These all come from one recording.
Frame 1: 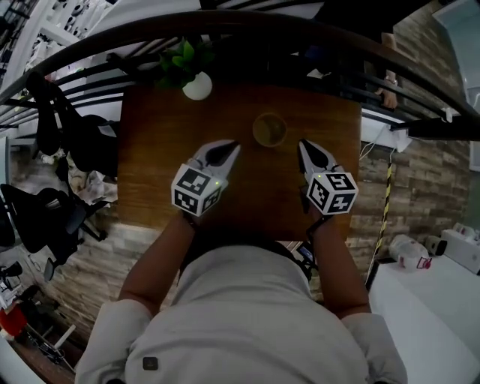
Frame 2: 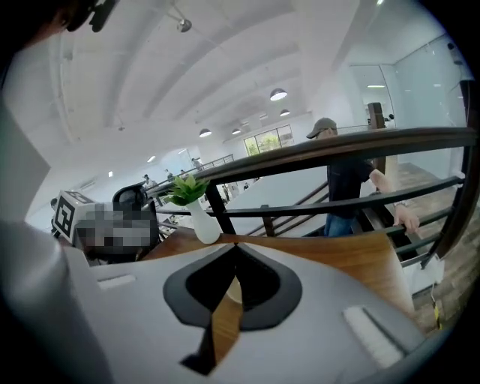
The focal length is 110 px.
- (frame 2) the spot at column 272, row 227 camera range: 2.3 m
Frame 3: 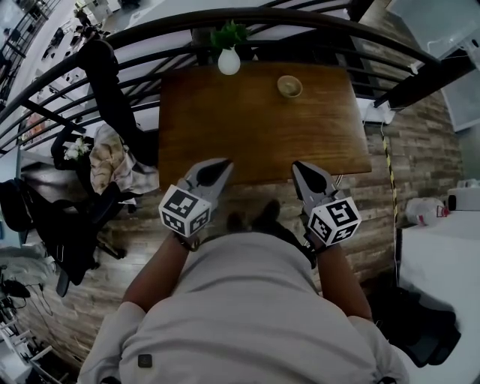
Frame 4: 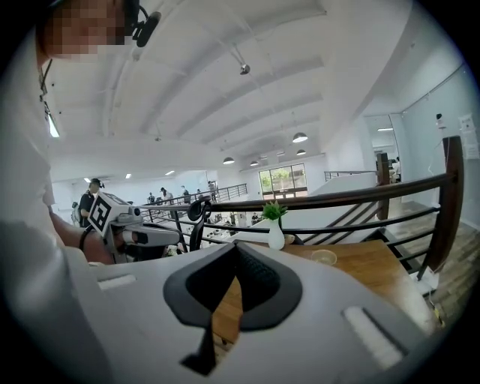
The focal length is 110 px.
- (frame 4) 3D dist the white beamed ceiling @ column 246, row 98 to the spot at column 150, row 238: 4.3 m
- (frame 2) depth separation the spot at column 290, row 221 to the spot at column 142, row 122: 1.5 m
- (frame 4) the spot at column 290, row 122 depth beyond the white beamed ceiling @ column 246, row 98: 1.4 m
